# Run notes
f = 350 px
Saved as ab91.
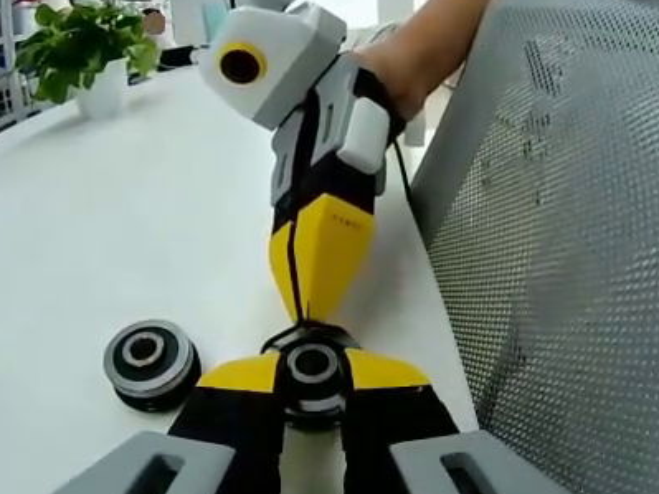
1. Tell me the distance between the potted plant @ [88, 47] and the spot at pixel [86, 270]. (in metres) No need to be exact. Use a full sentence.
Between the potted plant @ [88, 47] and the spot at pixel [86, 270], the distance is 0.64 metres.
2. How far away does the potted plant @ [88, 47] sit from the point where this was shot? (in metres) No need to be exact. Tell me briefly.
The depth of the potted plant @ [88, 47] is 0.52 metres.
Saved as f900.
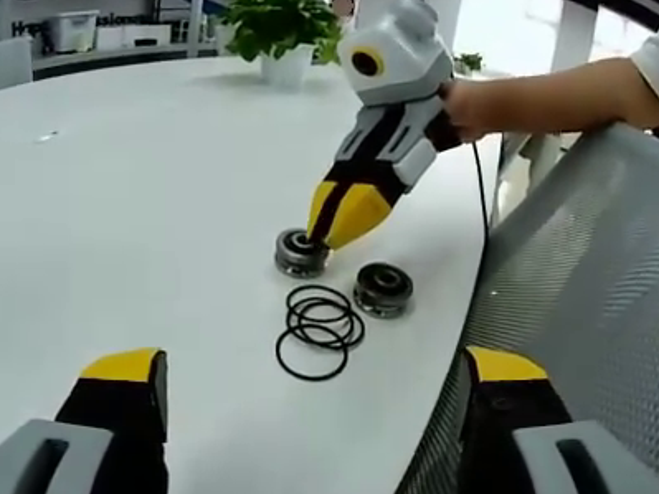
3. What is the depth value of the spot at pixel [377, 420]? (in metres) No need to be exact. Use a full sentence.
In this image, the depth of the spot at pixel [377, 420] is roughly 0.18 metres.
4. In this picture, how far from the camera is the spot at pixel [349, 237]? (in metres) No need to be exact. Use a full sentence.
From the lens, the spot at pixel [349, 237] is about 0.24 metres away.
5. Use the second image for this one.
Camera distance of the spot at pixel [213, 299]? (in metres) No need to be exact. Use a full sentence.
The estimated depth of the spot at pixel [213, 299] from the camera is 0.23 metres.
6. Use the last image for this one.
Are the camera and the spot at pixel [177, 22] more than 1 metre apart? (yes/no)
yes
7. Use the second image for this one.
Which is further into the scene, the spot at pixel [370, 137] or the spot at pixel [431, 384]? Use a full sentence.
Of the spot at pixel [370, 137] and the spot at pixel [431, 384], the one with the larger depth is the spot at pixel [370, 137].
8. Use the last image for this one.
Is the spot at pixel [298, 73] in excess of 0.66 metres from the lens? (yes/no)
yes
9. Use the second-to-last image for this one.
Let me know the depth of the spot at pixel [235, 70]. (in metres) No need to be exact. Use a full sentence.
The camera is separated from the spot at pixel [235, 70] by 0.17 metres.
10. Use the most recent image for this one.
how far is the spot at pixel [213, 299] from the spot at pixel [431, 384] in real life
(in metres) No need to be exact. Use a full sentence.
The direct distance between the spot at pixel [431, 384] and the spot at pixel [213, 299] works out to 0.15 metres.
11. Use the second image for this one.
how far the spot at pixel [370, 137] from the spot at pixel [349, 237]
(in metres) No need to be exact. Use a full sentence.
Going straight from the spot at pixel [370, 137] to the spot at pixel [349, 237] covers 0.09 metres.
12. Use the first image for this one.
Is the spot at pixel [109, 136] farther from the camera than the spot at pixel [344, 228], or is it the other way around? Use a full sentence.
Of the spot at pixel [109, 136] and the spot at pixel [344, 228], the one farther from the camera is the spot at pixel [109, 136].
